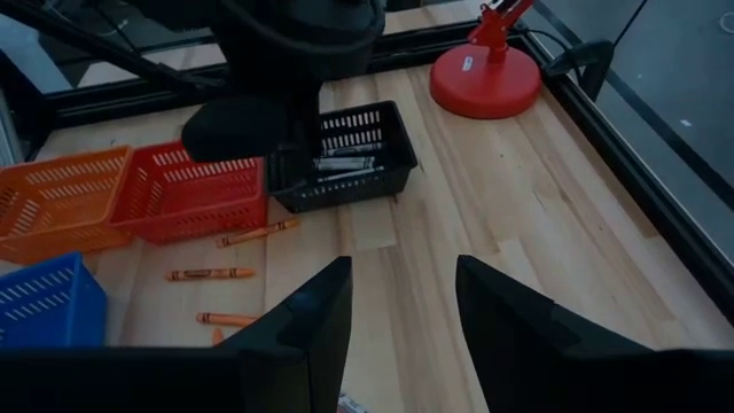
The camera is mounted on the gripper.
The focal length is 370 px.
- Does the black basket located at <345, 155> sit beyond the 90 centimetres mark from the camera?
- no
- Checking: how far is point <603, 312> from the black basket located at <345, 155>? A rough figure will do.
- 31 centimetres
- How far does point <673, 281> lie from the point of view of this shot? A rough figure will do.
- 33 centimetres
